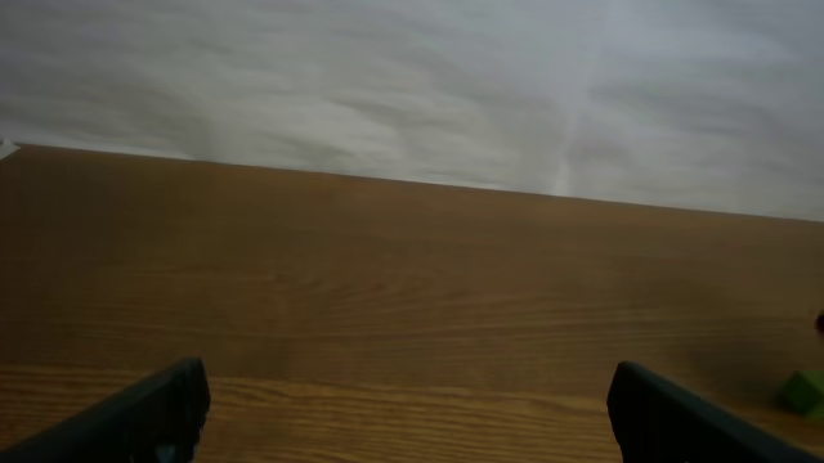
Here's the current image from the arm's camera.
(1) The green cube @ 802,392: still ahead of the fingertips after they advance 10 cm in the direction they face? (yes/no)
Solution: Yes.
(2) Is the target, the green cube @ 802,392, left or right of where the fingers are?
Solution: My answer: right.
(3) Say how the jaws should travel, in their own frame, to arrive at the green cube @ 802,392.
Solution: Shift 30.8 cm to the right, 18.8 cm down and 18.8 cm forward.
